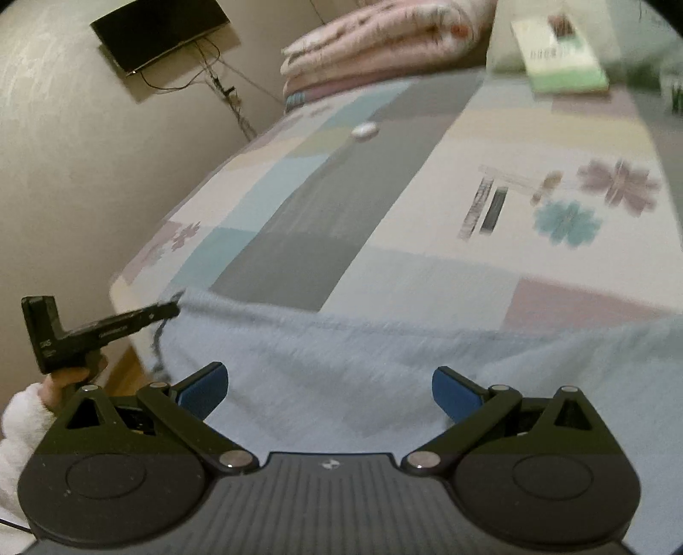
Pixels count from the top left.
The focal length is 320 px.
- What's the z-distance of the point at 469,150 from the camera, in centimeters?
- 39.1cm.
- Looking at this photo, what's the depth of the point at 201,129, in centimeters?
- 149.2cm.
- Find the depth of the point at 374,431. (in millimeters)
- 211mm.
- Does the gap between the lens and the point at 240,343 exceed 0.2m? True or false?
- True.
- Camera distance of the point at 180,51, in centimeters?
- 124.5cm.
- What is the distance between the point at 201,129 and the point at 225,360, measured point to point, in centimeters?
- 164.0cm.
